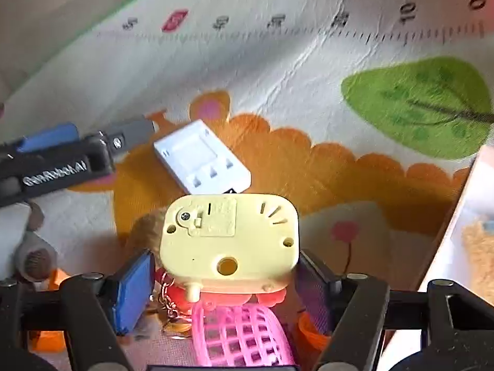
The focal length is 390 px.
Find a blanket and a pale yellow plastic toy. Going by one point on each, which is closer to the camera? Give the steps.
Blanket: at (420, 17), depth ~ 39.9 cm
Pale yellow plastic toy: at (224, 242), depth ~ 12.8 cm
Depths: 12.8 < 39.9
Closer: pale yellow plastic toy
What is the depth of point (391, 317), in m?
0.085
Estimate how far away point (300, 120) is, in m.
0.360
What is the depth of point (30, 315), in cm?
7.8
